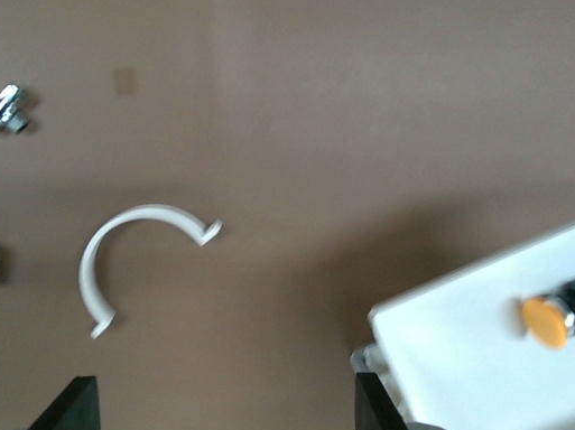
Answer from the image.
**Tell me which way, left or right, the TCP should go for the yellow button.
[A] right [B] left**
A

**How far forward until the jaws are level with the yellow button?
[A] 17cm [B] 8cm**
A

